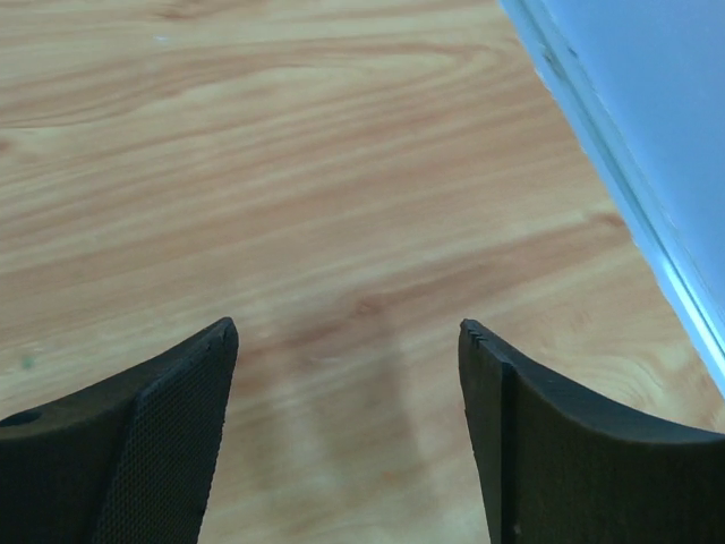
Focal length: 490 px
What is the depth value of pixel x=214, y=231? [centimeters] Roughly 20.0 cm from the viewpoint.
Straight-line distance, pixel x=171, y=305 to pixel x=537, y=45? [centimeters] About 25.8 cm, straight-line.
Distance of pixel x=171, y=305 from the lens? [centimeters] It's about 18.7 cm away.
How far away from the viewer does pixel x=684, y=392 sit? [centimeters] About 22.4 cm from the camera.
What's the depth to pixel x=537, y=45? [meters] 0.293 m.
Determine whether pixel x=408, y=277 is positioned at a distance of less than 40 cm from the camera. Yes.
